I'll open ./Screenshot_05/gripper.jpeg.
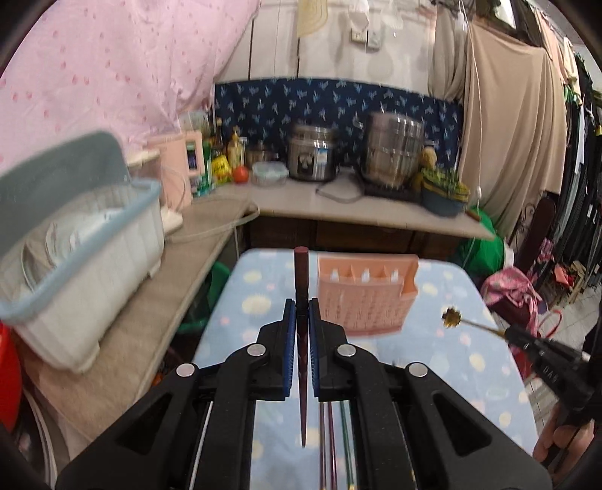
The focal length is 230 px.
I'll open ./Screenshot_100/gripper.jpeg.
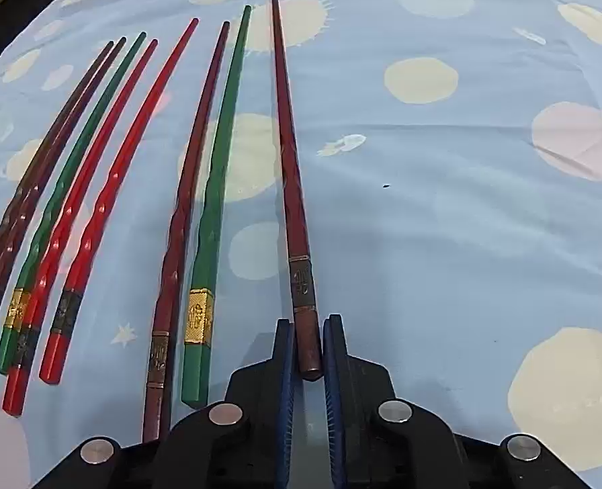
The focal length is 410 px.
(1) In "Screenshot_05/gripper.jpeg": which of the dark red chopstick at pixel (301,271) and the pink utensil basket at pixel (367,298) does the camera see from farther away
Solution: pink utensil basket
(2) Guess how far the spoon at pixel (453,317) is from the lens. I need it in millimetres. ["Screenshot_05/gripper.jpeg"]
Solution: 253
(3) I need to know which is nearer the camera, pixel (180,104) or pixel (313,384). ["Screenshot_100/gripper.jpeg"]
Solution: pixel (313,384)
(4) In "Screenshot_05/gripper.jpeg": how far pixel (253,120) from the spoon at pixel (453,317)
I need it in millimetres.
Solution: 1316
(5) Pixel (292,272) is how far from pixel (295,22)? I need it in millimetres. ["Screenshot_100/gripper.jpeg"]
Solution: 166
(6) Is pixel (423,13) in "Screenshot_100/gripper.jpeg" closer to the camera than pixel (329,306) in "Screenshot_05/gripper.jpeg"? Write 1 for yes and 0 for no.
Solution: 1
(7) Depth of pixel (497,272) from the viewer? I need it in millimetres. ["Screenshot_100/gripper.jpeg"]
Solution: 129
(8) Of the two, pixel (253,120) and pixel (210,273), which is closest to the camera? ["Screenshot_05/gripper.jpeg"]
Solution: pixel (210,273)
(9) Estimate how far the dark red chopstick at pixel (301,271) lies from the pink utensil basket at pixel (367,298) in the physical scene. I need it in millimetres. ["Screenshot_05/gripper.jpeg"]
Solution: 285
